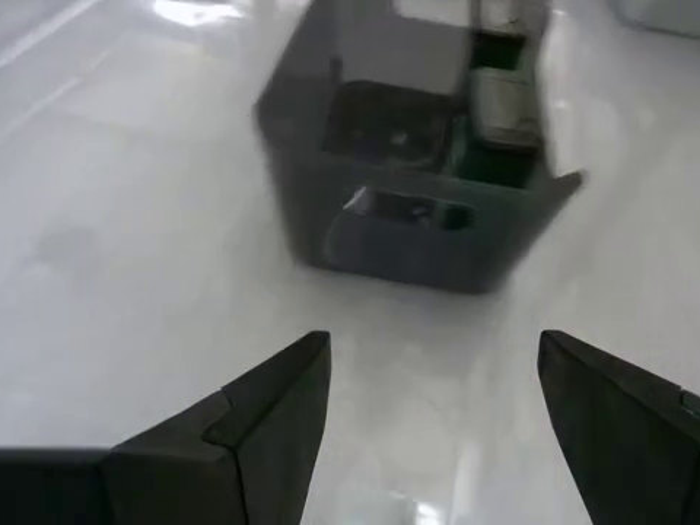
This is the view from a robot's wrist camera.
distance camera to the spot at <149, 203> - 11in
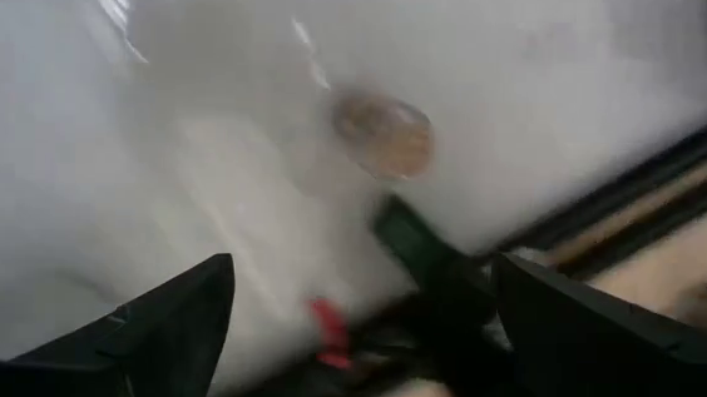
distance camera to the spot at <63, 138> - 8in
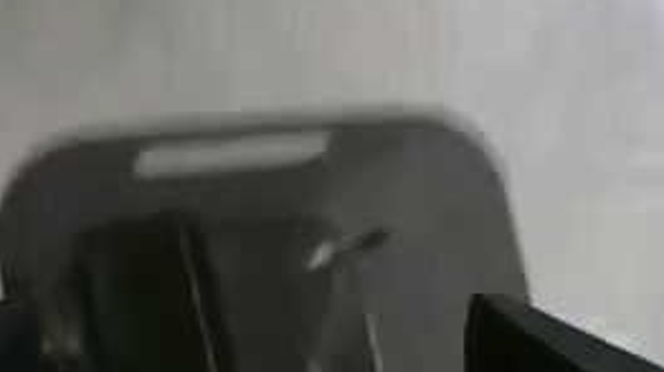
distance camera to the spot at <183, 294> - 7in
